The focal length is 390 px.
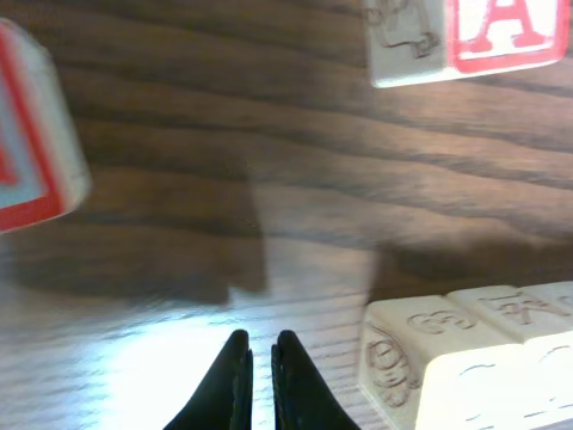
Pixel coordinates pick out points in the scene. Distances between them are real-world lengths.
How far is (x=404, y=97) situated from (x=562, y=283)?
9.9 centimetres

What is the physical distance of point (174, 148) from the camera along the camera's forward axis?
0.302 feet

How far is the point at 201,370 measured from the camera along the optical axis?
10.8 centimetres

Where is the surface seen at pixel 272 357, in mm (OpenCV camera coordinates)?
(-4, 42, 115)

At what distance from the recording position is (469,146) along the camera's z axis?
4.80 inches

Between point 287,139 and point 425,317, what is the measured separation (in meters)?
0.065

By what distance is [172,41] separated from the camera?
8.6cm

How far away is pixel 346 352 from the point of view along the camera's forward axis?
0.408ft

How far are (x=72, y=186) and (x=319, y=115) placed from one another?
0.064m

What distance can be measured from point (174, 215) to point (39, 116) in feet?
0.143

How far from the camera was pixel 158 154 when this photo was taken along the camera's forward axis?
91mm

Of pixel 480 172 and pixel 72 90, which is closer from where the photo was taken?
pixel 72 90

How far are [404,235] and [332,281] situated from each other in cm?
2.6

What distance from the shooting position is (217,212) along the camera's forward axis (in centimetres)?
9.9

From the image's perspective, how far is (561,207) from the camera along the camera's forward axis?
0.142 meters

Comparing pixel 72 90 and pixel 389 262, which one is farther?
pixel 389 262

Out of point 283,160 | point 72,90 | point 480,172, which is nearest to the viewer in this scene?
point 72,90

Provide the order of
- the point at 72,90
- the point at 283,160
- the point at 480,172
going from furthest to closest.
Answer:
the point at 480,172, the point at 283,160, the point at 72,90

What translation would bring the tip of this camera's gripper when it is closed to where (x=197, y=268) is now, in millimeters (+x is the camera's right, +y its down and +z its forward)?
(-16, -20, 6)

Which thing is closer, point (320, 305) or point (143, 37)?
point (143, 37)

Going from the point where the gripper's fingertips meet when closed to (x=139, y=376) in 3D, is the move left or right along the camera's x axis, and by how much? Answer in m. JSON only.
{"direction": "left", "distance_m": 0.032}

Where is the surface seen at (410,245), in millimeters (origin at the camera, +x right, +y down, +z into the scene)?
(38, 9, 123)

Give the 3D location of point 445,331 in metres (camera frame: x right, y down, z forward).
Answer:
(0.043, 0.032, 0.108)

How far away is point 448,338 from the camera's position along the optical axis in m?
0.104

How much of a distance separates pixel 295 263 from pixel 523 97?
88mm

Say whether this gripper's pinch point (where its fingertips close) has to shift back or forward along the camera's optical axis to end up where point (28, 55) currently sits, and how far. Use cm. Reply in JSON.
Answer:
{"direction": "back", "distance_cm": 4.0}

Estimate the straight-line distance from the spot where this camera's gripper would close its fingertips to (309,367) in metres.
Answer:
0.025
